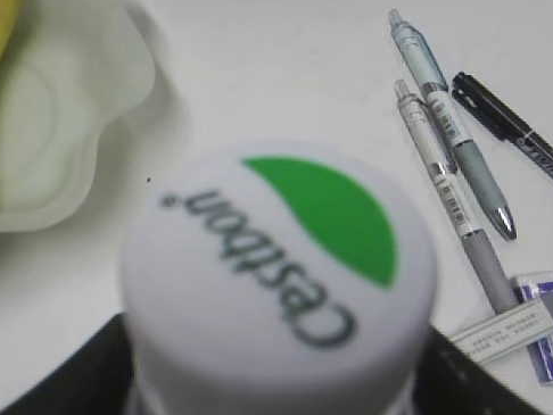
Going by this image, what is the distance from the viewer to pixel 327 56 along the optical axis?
1.071ft

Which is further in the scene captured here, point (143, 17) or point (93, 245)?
point (143, 17)

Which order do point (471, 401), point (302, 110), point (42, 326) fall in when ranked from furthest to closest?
1. point (302, 110)
2. point (42, 326)
3. point (471, 401)

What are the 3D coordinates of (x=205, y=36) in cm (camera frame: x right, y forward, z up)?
(-4.2, 33.0, 10.1)

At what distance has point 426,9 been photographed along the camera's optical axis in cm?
33.8

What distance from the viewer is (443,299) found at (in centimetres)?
27.7

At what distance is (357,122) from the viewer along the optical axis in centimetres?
31.2

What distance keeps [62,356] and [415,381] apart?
0.691 feet

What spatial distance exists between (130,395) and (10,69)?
0.27 meters

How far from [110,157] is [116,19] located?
0.07 m

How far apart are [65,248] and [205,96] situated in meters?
0.11

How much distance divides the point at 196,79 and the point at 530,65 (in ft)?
0.62

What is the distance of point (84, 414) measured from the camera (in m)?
0.08

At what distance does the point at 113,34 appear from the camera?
28.8 centimetres

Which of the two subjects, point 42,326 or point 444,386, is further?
point 42,326

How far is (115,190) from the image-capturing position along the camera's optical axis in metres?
0.30

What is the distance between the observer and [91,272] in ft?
0.92

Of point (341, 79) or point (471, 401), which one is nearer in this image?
point (471, 401)

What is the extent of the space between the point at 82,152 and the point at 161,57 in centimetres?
7.7

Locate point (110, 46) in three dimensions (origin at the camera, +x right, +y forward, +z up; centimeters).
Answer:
(-8.7, 29.1, 8.5)

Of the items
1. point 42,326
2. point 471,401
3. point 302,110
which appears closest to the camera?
point 471,401

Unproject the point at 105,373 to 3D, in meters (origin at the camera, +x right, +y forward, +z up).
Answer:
(-0.028, 0.092, -0.027)

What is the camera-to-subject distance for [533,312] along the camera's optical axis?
261 mm
